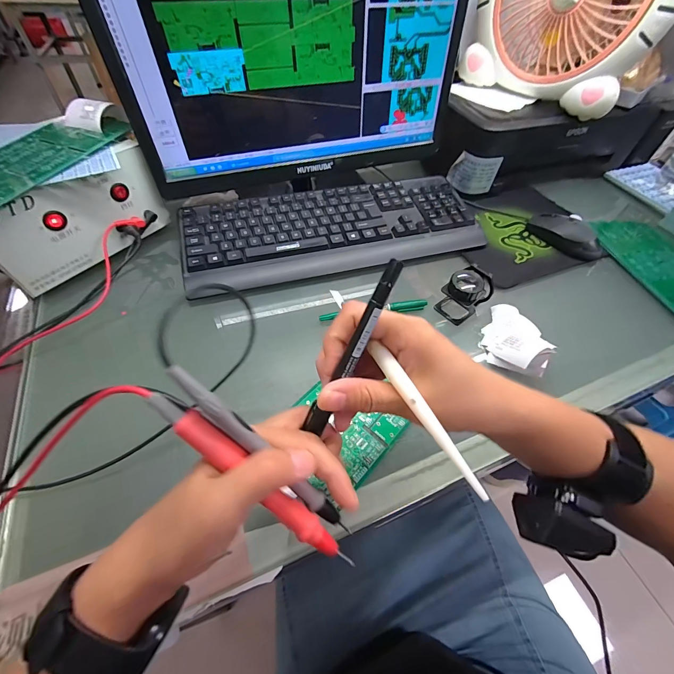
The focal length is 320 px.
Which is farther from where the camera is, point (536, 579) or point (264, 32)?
point (536, 579)

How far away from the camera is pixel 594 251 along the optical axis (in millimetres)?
485

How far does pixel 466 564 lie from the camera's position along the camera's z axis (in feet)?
1.452

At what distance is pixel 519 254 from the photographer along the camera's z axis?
495 millimetres

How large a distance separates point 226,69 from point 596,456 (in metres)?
0.518

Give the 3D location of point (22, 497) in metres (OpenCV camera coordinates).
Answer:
(-0.266, 0.135, 0.269)

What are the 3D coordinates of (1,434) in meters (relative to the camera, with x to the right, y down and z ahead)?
(-0.317, 0.092, 0.301)

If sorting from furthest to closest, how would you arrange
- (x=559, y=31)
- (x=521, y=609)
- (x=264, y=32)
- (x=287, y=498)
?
(x=559, y=31) → (x=521, y=609) → (x=264, y=32) → (x=287, y=498)

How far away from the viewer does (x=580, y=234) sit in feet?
1.605

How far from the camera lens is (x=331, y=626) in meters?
0.403

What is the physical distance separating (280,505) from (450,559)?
0.404 metres

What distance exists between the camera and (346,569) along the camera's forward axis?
17.33 inches

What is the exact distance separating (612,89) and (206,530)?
72.4 cm

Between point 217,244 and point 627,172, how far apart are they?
2.675 feet

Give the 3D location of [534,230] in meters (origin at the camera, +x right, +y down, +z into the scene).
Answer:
(0.323, -0.173, 0.520)

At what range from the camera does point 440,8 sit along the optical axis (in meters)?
0.407

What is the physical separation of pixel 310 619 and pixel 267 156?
24.59 inches

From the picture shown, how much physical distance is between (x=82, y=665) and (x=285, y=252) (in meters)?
0.396

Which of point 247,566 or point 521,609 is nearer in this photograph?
point 247,566

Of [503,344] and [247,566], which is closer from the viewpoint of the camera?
[247,566]

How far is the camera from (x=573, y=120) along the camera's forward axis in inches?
20.54

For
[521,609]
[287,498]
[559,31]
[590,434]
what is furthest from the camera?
[559,31]

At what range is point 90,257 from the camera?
42.2 cm
